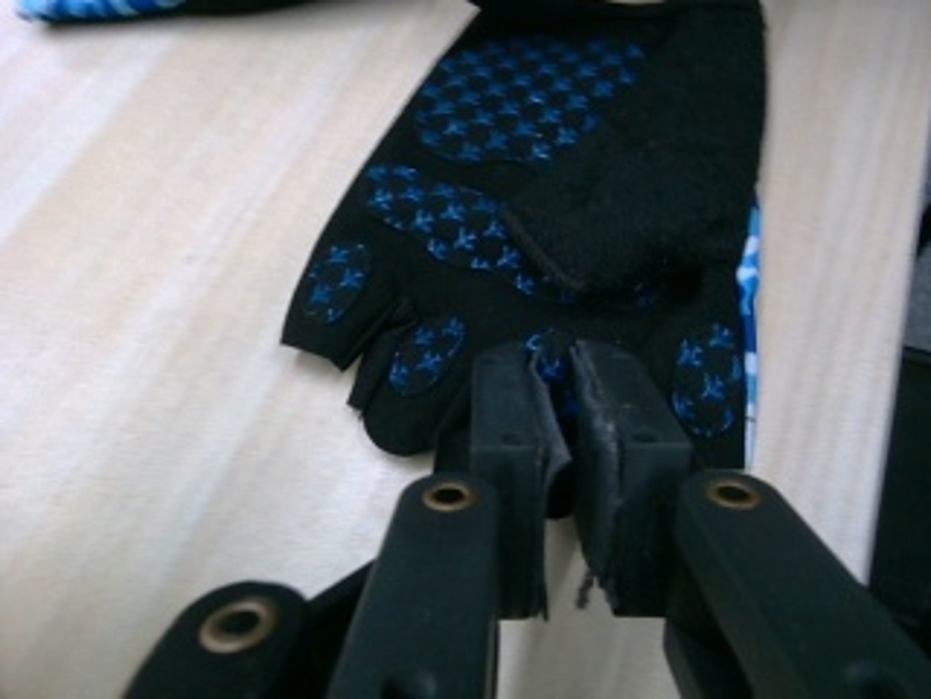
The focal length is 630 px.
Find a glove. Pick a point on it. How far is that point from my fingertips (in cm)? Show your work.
Where the fingertips would meet: at (554, 391), depth ≈ 11.4 cm
Glove: at (443, 275), depth ≈ 12.7 cm
Forward = object depth - fingertip depth = 12.7 - 11.4 = 1.3 cm
Right of the fingertips ≈ -2.1 cm
Down from the fingertips ≈ -2.2 cm
Distance = sqrt(forward^2 + right^2 + down^2) = sqrt(1.3^2 + (-2.1)^2 + (-2.2)^2) = 3.3 cm
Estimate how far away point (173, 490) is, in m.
0.12
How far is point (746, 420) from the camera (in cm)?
10.2
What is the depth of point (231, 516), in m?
0.12
